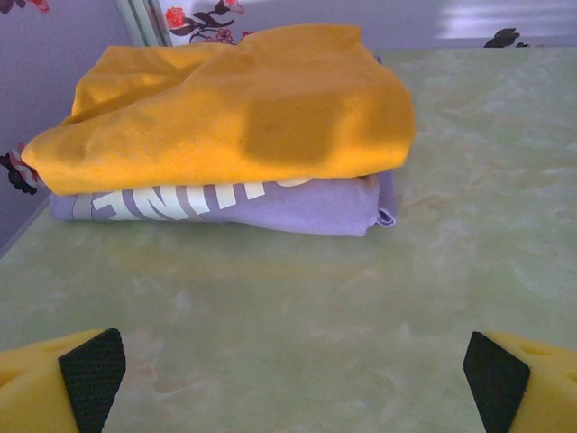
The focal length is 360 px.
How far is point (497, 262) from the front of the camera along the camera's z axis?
187 millimetres

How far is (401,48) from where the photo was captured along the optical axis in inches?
15.69

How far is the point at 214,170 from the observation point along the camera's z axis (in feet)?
0.601

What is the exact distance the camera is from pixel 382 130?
0.170 meters

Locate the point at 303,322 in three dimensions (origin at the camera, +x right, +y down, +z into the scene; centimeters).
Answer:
(0.7, 5.3, 17.5)

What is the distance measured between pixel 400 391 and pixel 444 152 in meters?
0.169

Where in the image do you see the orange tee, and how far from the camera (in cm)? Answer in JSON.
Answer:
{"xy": [234, 117], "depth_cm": 17.7}

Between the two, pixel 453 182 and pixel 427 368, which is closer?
pixel 427 368

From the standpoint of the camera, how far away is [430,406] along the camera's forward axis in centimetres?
14.5

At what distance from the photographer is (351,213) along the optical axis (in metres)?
0.186

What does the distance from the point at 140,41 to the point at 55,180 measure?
0.299m

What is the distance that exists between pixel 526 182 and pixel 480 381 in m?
0.178

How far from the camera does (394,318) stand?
172mm

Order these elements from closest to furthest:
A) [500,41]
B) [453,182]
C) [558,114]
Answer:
1. [453,182]
2. [558,114]
3. [500,41]

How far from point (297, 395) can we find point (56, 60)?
0.358 m

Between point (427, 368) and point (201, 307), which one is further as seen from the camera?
point (201, 307)

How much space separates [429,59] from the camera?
34.7 cm

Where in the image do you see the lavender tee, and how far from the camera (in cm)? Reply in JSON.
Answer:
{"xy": [270, 203], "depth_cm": 19.5}

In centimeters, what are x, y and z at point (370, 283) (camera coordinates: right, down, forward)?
(4.3, 3.5, 18.6)
